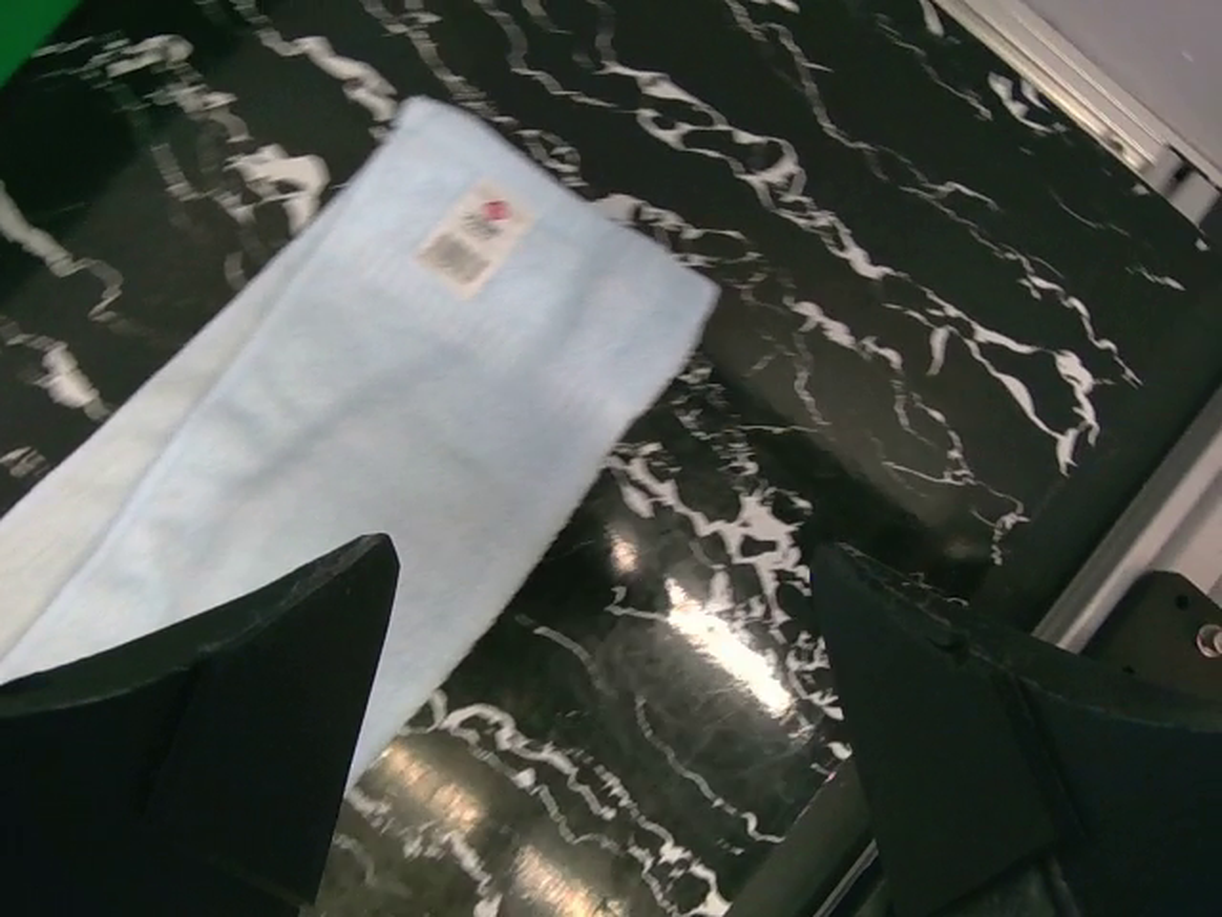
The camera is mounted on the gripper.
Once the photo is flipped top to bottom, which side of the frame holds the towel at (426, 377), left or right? left
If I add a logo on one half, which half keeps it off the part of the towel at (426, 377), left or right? right
